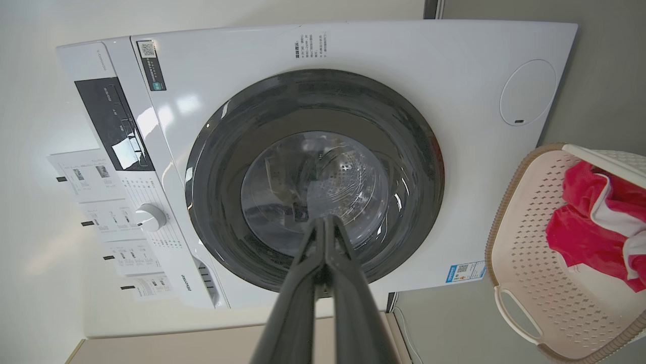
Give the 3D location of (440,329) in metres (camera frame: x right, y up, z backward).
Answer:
(0.518, -0.566, -1.095)

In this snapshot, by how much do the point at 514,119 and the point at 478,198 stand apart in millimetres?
181

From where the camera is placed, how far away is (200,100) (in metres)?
0.422

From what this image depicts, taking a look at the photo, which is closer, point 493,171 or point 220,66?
point 220,66

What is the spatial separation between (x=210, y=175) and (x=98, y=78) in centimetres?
23.7

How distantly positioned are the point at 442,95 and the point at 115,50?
55.1 cm

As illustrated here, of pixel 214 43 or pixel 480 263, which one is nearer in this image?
pixel 214 43

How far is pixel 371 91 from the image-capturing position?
0.418m

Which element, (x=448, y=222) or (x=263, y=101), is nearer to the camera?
(x=263, y=101)

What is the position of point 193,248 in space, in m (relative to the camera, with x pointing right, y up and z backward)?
(-0.305, -0.112, -0.589)

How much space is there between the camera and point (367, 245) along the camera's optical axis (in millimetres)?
605

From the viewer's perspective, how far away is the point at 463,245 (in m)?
0.648

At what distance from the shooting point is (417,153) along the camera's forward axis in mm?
481

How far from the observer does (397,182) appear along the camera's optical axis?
20.60 inches

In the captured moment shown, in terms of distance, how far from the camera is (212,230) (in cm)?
52.2

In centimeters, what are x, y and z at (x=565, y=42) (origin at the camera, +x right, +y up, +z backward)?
(43.0, 28.1, -42.3)

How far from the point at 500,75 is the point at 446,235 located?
359mm

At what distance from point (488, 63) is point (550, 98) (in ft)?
0.537

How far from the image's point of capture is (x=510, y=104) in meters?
0.469

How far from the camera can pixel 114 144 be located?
0.464 meters

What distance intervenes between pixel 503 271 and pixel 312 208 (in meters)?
0.424
